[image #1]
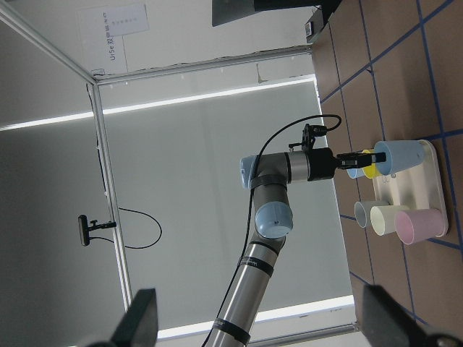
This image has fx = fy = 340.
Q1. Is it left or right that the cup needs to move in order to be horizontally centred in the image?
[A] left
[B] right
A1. A

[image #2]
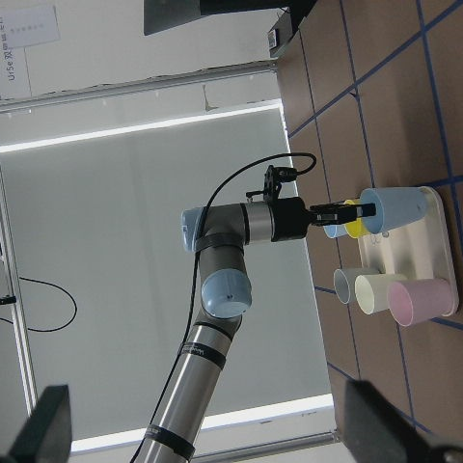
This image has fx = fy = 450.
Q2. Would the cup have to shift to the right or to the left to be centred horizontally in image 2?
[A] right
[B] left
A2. B

